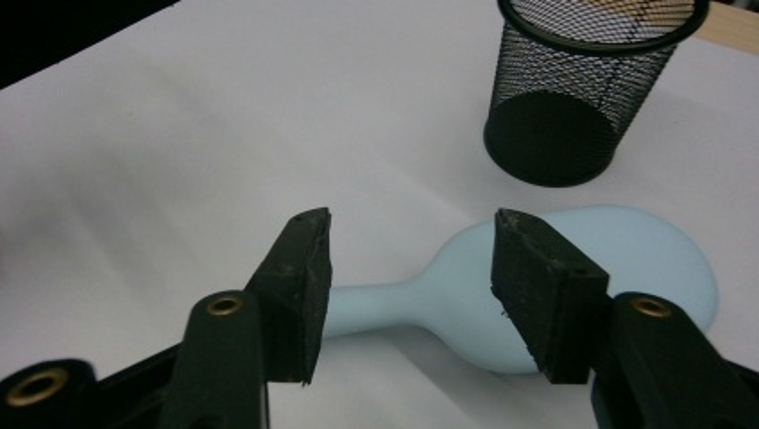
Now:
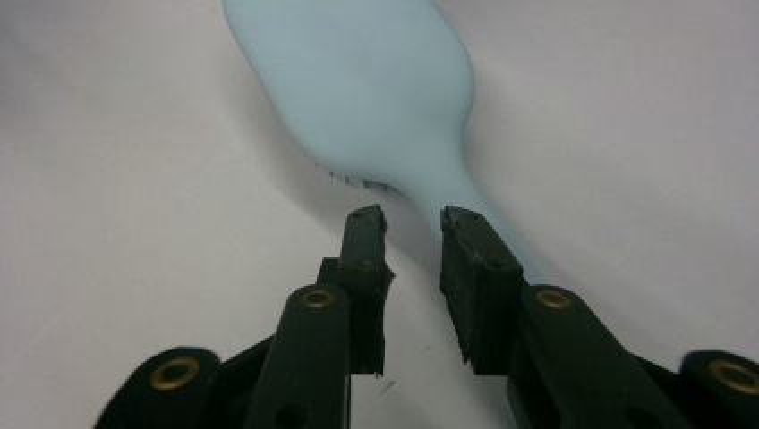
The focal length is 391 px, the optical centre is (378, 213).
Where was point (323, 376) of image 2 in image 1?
on the gripper
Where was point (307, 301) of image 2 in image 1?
on the gripper
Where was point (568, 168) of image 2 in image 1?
hidden
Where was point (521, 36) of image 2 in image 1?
hidden
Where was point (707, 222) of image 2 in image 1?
out of view
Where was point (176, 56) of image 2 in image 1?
hidden
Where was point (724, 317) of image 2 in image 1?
out of view
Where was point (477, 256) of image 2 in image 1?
on the gripper
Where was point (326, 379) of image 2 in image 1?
on the gripper
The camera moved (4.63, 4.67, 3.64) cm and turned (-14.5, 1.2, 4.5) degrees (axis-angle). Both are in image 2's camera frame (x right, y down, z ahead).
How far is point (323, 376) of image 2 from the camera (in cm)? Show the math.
In image 1: it moves with the camera, so can't triangulate
Estimated depth ~ 5.4 cm
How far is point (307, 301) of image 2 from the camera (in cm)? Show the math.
In image 1: it moves with the camera, so can't triangulate
Estimated depth ~ 7.1 cm
